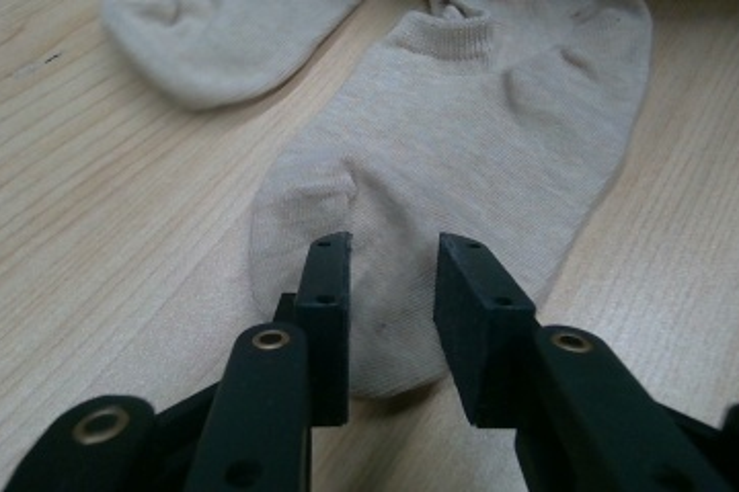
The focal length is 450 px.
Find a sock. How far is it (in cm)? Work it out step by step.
Pixel: (464, 140)
Edge pixels: (354, 74), (563, 253)
Size in the image = √((563 - 354)² + (253 - 74)²) = 275 px
True size ≈ 8.5 cm
Depth = focal length × true size / size in the image = 450 × 8.5 / 275 = 13.9 cm
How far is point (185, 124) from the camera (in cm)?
14.1
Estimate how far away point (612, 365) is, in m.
0.06
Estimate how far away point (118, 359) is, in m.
0.11
